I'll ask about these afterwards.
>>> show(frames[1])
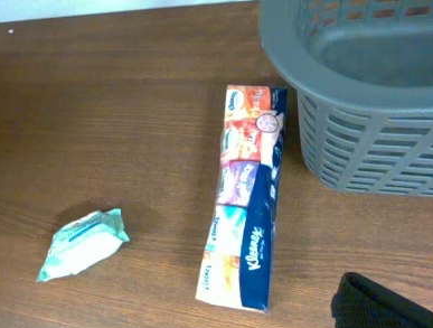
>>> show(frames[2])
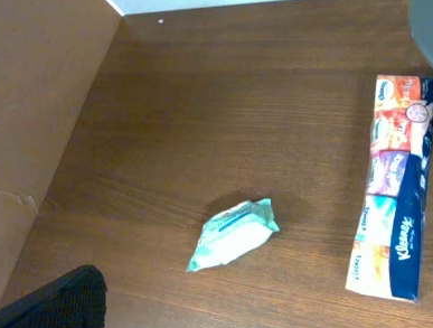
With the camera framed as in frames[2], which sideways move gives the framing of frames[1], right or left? right
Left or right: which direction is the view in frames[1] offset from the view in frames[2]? right
